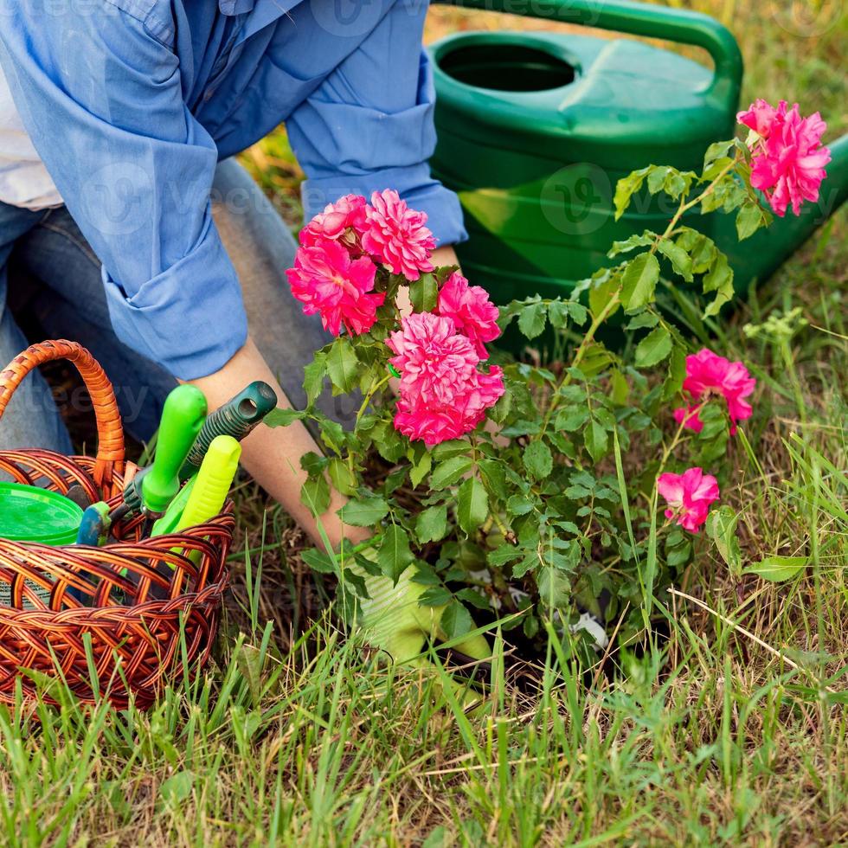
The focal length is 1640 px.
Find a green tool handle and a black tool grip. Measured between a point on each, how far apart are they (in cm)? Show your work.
Green tool handle: at (172, 446), depth ≈ 145.2 cm
Black tool grip: at (232, 421), depth ≈ 141.6 cm
Difference across the image ≈ 6.1 cm
Depth difference = 145.2 - 141.6 = 3.6 cm
Total distance = √(difference across the image² + depth difference²) = √(6.1² + 3.6²) = 7.1 cm
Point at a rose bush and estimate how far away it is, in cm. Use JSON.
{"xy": [537, 430], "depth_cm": 159.7}
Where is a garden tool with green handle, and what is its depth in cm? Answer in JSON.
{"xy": [203, 490], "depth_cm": 143.5}
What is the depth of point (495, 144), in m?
1.986
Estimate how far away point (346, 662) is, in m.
1.564
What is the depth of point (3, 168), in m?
1.733
